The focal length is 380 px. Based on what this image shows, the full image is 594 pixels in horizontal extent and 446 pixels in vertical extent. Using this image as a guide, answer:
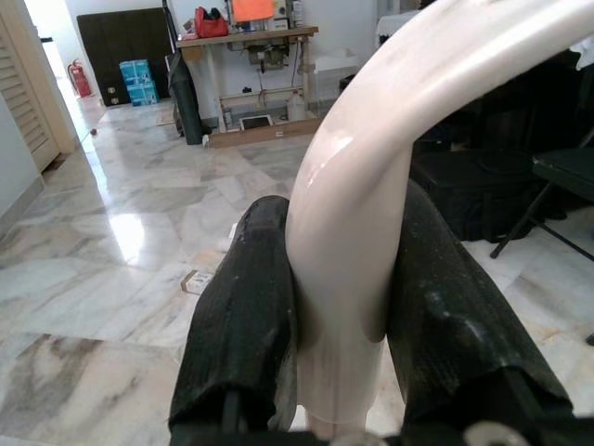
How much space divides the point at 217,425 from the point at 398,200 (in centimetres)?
5.2

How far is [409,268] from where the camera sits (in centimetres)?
6.4

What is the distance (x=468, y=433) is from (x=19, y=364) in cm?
137.6

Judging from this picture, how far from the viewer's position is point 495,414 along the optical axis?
7.0 cm

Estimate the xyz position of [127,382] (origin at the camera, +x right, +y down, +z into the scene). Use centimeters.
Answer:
(-45.4, 44.2, 100.2)

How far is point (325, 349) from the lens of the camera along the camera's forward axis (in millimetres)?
78

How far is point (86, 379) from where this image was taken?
102.3cm

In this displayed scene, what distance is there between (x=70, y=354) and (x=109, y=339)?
0.111m

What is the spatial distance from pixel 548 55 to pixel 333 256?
53 millimetres

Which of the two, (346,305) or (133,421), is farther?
(133,421)

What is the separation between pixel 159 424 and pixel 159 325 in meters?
0.338

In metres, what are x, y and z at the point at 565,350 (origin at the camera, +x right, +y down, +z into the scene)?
(0.690, 0.344, 0.964)

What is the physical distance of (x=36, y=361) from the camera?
1.095 metres

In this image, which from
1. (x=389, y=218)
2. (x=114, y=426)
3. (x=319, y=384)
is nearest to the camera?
(x=389, y=218)

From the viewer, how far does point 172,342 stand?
1110 millimetres

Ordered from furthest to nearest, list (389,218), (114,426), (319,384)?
(114,426) > (319,384) > (389,218)

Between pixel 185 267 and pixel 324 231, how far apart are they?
1.461m

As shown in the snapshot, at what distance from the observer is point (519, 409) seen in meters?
0.066

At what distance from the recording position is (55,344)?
3.763 feet

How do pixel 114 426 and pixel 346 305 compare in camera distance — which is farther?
pixel 114 426

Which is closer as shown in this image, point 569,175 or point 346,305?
point 346,305

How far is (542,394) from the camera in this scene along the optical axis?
0.069m

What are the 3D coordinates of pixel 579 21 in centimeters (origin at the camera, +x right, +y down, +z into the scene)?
(4.7, -3.2, 6.3)
